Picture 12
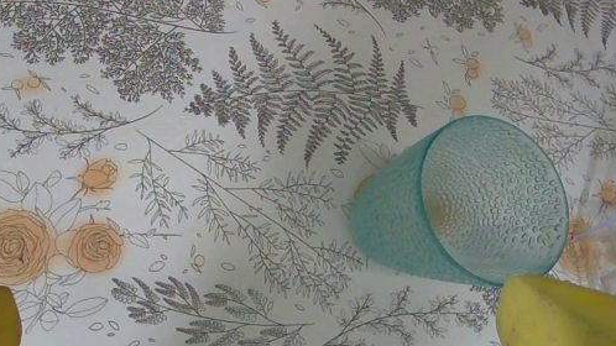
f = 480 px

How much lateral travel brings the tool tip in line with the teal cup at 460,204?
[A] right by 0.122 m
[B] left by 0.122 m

[A] right by 0.122 m

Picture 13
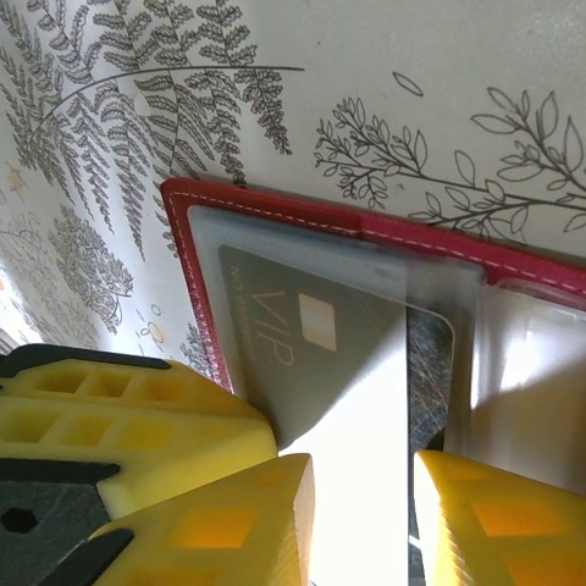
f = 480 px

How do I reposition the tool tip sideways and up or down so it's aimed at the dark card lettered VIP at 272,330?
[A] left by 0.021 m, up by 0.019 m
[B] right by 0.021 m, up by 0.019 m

[A] left by 0.021 m, up by 0.019 m

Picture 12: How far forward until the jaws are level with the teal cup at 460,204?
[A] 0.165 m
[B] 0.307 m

[A] 0.165 m

